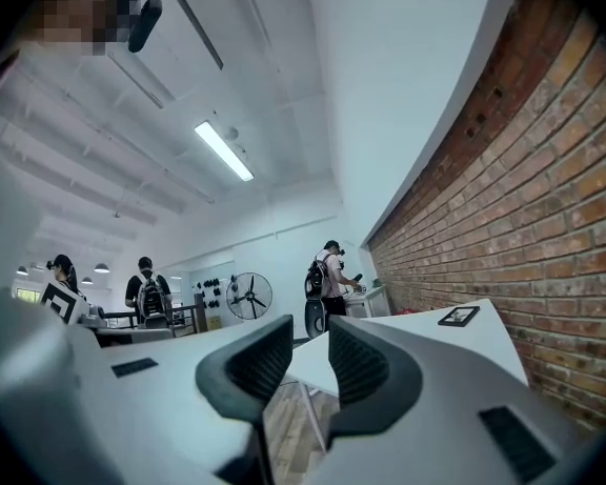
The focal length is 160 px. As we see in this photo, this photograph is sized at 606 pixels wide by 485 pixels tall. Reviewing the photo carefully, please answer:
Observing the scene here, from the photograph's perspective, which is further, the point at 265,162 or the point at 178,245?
the point at 178,245

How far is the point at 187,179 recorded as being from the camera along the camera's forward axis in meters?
2.644

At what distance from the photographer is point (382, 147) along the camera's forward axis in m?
0.817

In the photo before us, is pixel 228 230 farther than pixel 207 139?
Yes

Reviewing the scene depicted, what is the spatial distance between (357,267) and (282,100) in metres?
2.652

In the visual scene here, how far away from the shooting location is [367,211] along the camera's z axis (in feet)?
5.111

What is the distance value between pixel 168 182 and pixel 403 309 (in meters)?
4.575

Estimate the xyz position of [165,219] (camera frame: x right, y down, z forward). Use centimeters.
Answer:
(-393.1, -64.5, 374.2)

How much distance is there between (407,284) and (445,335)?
1050 millimetres

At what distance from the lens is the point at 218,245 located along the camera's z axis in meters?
3.300

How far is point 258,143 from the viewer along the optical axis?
7.178 ft

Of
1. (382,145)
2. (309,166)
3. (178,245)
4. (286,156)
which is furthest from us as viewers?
(178,245)

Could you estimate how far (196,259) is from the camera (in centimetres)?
357.5

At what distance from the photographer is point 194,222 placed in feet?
11.777

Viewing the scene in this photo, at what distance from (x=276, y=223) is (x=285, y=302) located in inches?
59.21

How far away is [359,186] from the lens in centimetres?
157.8

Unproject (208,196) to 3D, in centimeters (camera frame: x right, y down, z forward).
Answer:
(-219.8, -106.9, 334.0)

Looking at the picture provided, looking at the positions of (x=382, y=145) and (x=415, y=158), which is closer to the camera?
(x=415, y=158)

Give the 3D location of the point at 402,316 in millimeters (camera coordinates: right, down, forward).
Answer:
(500, 376, 682)

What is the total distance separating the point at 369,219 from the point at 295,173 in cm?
205.5

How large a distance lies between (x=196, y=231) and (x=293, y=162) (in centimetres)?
283.9

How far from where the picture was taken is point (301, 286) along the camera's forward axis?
2.728 m

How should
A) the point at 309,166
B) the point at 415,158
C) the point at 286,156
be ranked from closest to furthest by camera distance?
the point at 415,158 < the point at 286,156 < the point at 309,166
